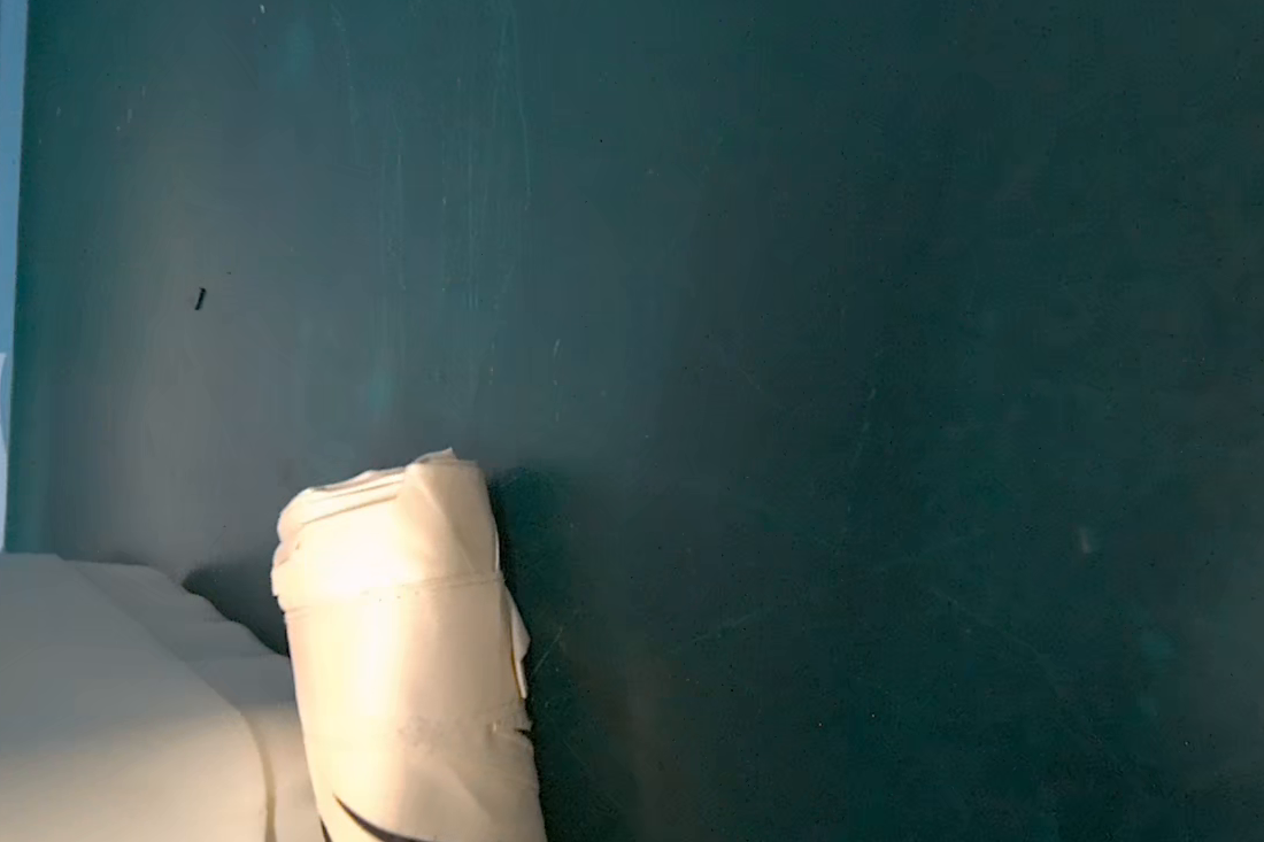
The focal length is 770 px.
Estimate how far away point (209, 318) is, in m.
0.292
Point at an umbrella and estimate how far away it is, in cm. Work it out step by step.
Pixel: (430, 777)
Endpoints: (324, 830), (539, 788)
Span in the image = sqrt((539 - 324)^2 + (830 - 788)^2) = 219 px
Actual span ≈ 4.9 cm
Depth = focal length * actual span / span in the image = 770 * 4.9 / 219 = 17.2 cm
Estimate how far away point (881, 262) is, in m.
0.129
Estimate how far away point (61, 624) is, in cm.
22.4
